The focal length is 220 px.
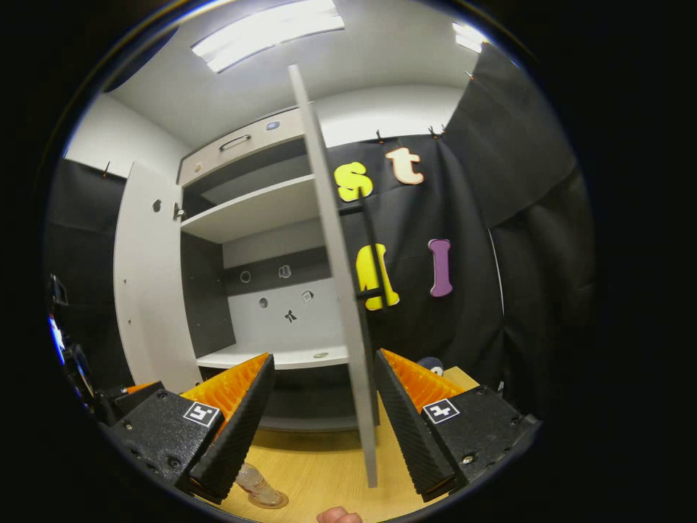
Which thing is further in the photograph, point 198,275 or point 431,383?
point 198,275

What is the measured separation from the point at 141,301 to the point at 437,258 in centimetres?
113.4

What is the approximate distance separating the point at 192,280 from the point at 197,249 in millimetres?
133

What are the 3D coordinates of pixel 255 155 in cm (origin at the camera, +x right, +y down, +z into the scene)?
(-25.4, -36.4, 52.6)

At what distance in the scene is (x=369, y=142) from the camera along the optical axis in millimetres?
1074

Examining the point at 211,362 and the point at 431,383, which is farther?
the point at 211,362

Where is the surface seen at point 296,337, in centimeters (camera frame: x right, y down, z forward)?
(-17.1, 29.1, 69.1)

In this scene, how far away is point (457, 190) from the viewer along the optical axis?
3.308 ft

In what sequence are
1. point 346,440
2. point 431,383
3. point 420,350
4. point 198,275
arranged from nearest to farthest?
1. point 431,383
2. point 346,440
3. point 198,275
4. point 420,350

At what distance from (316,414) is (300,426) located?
68 millimetres

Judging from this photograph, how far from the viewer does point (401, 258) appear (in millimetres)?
995

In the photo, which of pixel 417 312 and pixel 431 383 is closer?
pixel 431 383

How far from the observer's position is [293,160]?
1.996 feet

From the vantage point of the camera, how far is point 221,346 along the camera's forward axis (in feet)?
1.925

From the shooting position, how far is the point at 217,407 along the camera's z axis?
0.206ft

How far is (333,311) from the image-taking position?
0.691 m

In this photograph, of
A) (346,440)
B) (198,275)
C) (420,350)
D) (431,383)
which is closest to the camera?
(431,383)

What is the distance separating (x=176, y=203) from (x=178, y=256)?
0.660 feet

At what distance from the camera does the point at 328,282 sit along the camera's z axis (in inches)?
27.76

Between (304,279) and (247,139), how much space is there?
55.9 centimetres

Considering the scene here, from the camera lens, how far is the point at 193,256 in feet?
1.898

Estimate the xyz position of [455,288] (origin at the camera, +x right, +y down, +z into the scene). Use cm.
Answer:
(53.5, 13.4, 97.9)

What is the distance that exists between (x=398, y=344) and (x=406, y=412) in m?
0.976
